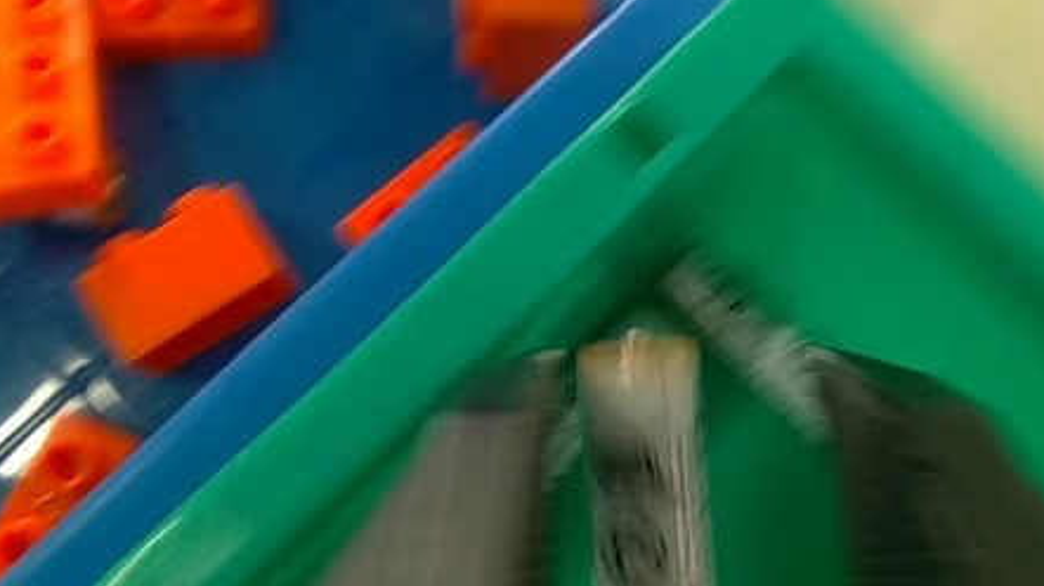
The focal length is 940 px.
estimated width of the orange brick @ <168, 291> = 2.1 cm
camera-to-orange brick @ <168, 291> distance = 15.5 cm
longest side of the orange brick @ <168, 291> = 3.2 cm
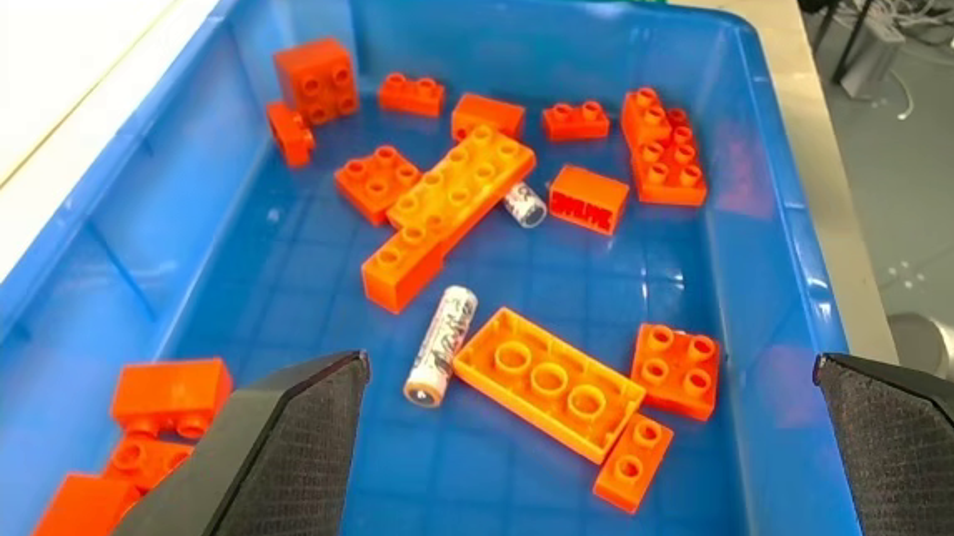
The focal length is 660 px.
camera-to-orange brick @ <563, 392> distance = 22.2 cm
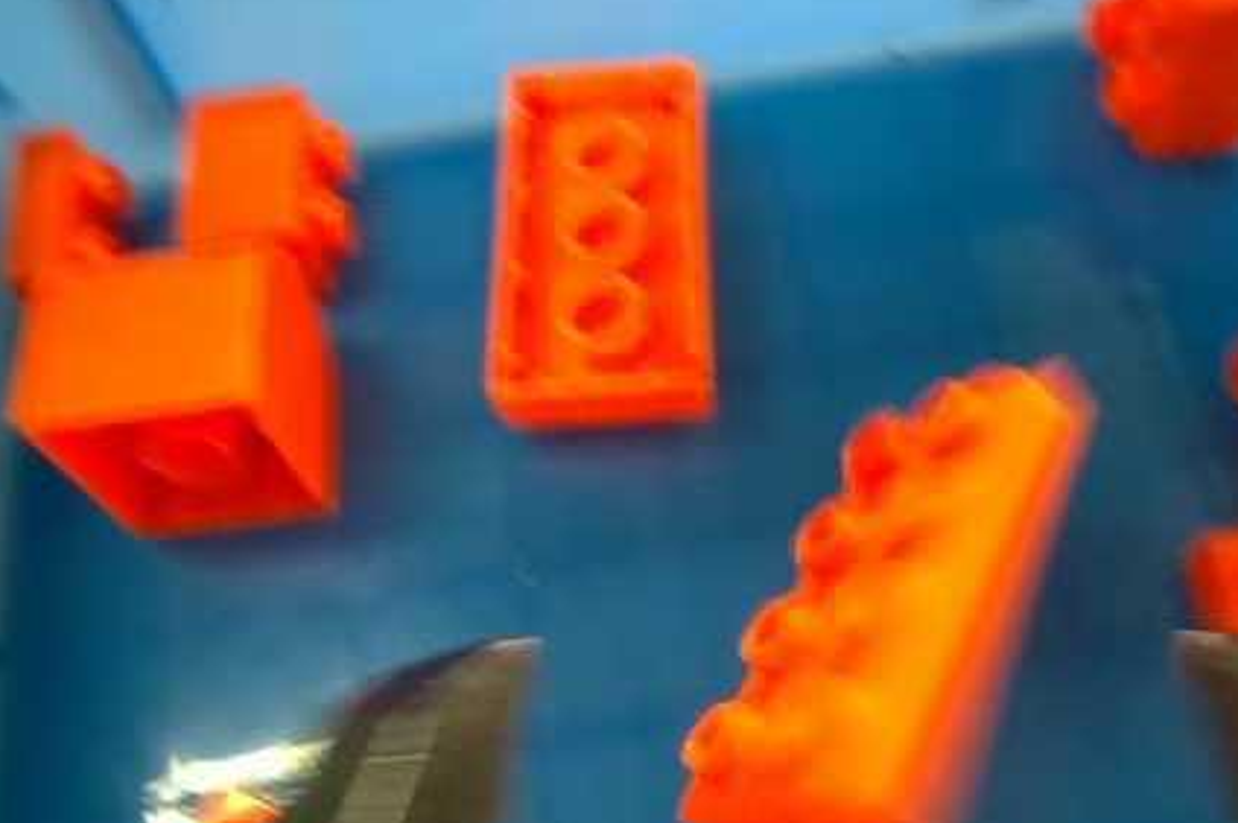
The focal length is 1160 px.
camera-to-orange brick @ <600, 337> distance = 17.5 cm
